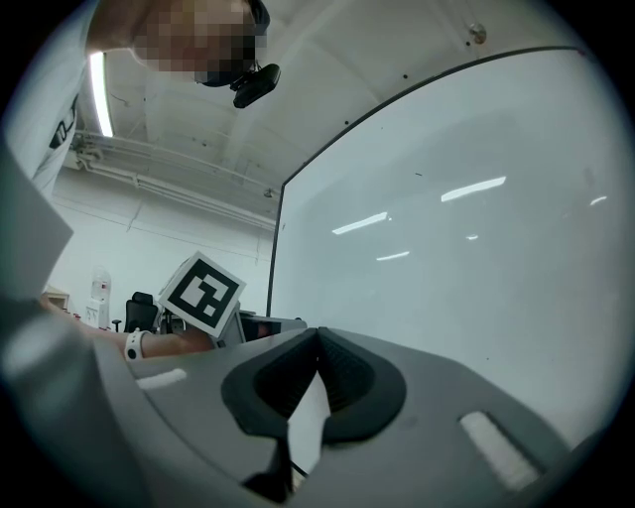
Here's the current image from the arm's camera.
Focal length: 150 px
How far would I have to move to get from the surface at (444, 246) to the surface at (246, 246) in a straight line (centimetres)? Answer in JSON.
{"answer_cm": 304.7}
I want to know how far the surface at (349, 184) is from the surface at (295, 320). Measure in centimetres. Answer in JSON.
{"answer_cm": 27.5}
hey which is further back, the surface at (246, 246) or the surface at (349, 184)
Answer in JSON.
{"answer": "surface at (246, 246)"}
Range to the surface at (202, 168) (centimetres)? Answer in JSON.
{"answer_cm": 217.5}
